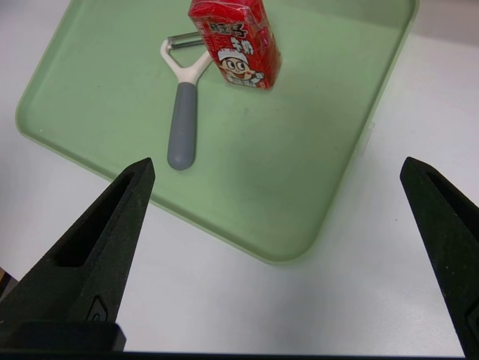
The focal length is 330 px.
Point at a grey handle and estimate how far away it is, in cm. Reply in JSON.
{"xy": [184, 110], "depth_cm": 30.3}
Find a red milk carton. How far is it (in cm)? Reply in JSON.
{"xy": [231, 20], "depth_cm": 22.4}
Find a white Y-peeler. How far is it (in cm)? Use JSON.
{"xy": [180, 156], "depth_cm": 29.2}
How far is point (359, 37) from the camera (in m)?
0.284
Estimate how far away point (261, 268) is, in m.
0.270
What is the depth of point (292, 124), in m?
0.286
